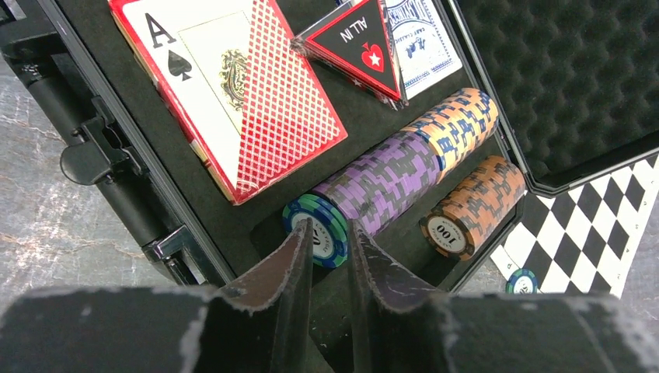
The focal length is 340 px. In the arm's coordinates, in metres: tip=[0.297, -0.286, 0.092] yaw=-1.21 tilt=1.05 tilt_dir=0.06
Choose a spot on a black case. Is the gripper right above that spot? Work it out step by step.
Black case: pixel (231, 235)
Going straight down, the gripper lands at: (326, 229)
Gap right in the picture ≈ -0.039 m
Gap up in the picture ≈ -0.002 m
Picture right, in the arm's axes = (cos(yaw), sin(yaw)) = (cos(-1.21), sin(-1.21)) = (0.353, -0.936)
Picture up, in the arm's axes = (-sin(yaw), cos(yaw)) = (0.936, 0.353)
Move = gap right · picture right + gap up · picture up = -0.039 · (0.353, -0.936) + (-0.002) · (0.936, 0.353) = (-0.016, 0.036) m
Goal = tip + move = (0.297, -0.286) + (-0.016, 0.036) = (0.281, -0.250) m
Distance to move = √((-0.016)² + 0.036²) = 0.039 m
Lined up (within 0.02 m)? 0.039 ≥ 0.02, so no
